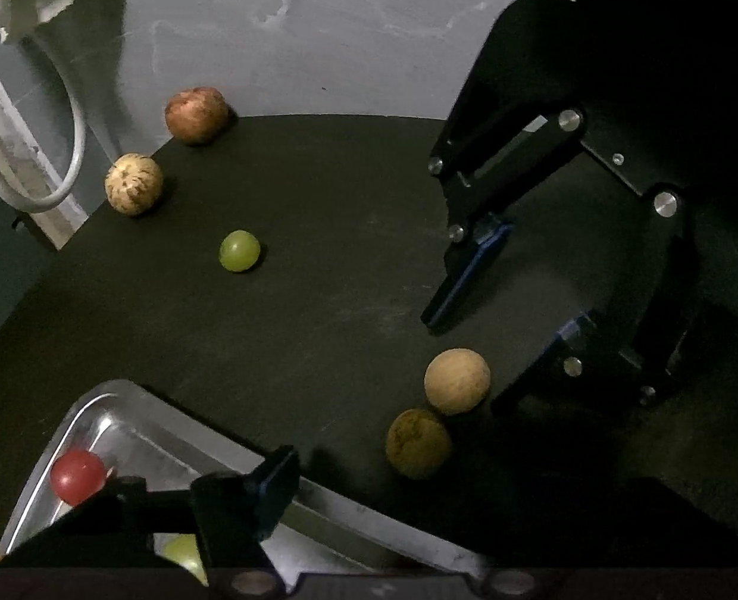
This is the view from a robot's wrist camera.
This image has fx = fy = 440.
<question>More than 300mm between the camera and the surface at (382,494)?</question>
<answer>no</answer>
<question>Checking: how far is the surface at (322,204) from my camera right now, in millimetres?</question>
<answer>approx. 302mm</answer>
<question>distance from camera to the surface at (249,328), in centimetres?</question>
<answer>approx. 24.2cm</answer>
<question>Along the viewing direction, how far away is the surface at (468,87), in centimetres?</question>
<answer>approx. 14.4cm</answer>
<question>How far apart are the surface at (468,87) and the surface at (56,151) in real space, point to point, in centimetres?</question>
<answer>approx. 65.4cm</answer>
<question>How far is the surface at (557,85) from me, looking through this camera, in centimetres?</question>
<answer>approx. 11.8cm</answer>
